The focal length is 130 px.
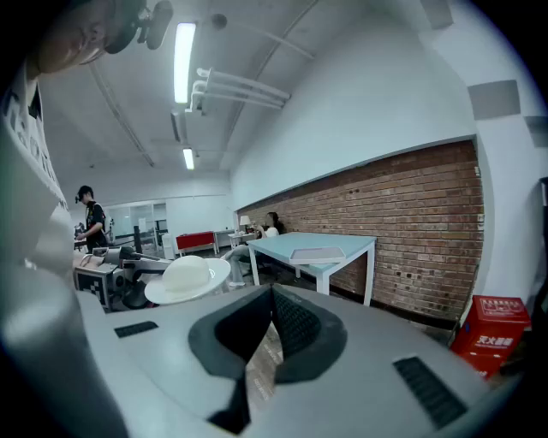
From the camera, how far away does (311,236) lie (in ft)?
4.877

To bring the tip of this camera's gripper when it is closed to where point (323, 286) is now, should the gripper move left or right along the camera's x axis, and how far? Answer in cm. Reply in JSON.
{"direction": "right", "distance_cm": 28.1}

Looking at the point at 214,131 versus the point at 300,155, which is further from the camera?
the point at 214,131

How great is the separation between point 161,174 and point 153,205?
115.0 cm

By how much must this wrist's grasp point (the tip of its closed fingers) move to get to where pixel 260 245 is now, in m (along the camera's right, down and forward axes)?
(-0.124, 0.196, 1.261)

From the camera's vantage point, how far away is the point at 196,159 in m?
3.638

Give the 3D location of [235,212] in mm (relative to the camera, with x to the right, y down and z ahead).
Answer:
(-1414, -354, 4821)

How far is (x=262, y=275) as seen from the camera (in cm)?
223.1

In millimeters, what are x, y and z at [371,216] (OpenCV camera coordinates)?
(920, -47, 1045)

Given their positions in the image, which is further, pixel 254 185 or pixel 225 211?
pixel 225 211

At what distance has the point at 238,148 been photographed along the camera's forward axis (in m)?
3.390

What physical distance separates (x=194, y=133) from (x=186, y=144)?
844 mm

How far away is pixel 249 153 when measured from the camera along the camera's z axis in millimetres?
2984

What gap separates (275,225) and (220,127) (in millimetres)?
2609

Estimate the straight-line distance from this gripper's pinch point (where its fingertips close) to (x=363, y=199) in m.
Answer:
1.350

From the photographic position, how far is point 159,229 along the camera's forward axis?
3901 mm

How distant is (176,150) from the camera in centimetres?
300.6

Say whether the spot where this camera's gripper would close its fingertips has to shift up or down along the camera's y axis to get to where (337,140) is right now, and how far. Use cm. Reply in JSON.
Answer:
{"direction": "up", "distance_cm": 86.5}

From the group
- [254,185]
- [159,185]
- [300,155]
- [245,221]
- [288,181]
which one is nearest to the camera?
[300,155]

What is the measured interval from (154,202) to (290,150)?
4.912 meters

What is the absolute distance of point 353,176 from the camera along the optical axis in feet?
3.783

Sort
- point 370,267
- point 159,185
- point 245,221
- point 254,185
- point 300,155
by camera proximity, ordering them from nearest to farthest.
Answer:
1. point 370,267
2. point 300,155
3. point 245,221
4. point 254,185
5. point 159,185

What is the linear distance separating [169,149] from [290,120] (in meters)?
3.460

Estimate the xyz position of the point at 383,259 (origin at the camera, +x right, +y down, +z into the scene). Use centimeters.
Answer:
(101.0, 34.7, 95.3)

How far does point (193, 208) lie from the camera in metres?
4.230

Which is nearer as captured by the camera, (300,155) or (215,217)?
(300,155)

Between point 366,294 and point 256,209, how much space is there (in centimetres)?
286.0
